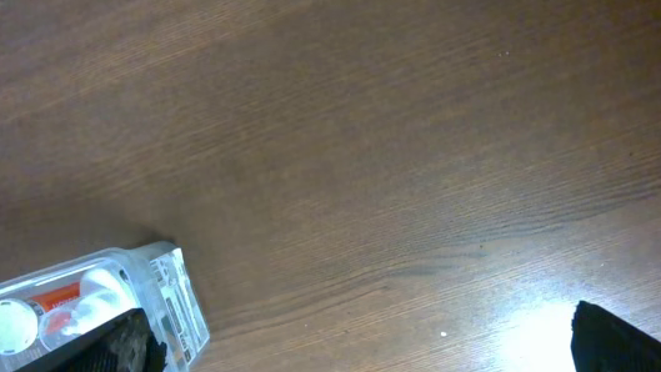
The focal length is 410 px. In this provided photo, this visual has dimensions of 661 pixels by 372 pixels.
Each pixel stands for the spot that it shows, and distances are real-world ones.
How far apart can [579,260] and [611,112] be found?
5.53 inches

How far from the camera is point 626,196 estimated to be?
1.198 ft

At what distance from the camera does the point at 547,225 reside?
14.64 inches

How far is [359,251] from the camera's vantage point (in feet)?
1.264

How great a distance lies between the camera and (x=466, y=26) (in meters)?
0.367

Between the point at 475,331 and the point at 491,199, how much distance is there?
5.03 inches

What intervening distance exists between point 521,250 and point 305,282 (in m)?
0.207

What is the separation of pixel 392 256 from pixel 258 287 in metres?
0.133

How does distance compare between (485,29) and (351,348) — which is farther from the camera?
(351,348)

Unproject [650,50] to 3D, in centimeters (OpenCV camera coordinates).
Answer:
(29.4, -12.5, 35.6)

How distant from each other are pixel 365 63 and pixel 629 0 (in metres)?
0.248

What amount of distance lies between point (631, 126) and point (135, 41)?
471mm

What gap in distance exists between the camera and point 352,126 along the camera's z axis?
0.379 m

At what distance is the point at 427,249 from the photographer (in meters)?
0.381

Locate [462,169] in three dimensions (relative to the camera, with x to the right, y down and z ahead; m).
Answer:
(0.124, -0.016, 0.374)

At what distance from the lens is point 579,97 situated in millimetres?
363

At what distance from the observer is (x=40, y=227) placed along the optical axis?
0.404 meters

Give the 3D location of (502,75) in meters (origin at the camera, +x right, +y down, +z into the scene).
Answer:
(0.160, -0.102, 0.367)

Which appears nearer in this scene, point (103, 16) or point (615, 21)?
point (615, 21)

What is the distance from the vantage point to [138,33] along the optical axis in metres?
0.388
